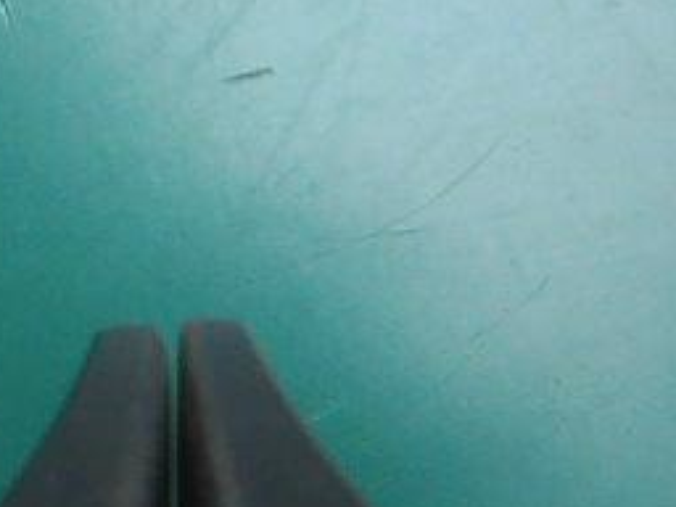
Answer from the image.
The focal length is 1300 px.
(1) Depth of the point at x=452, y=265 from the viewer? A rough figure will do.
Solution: 241 mm.
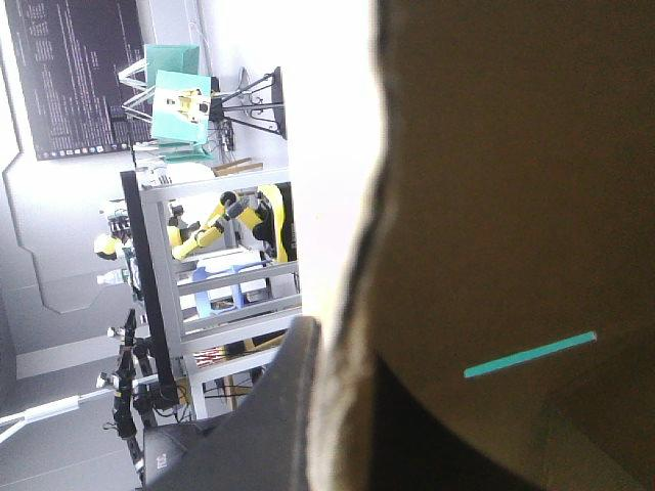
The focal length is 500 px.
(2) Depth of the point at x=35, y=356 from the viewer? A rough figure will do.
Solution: 4831 mm.
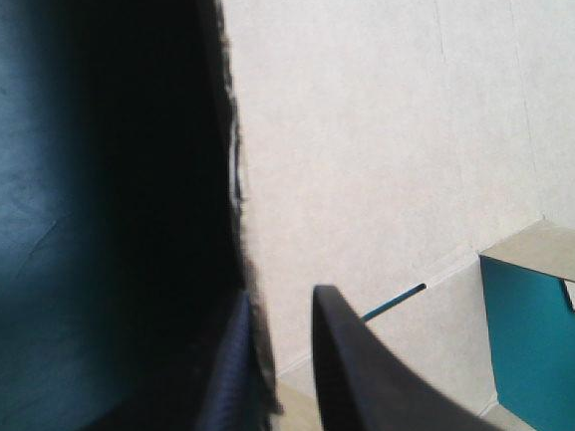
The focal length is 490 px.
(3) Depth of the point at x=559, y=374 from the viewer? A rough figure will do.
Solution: 429 mm.
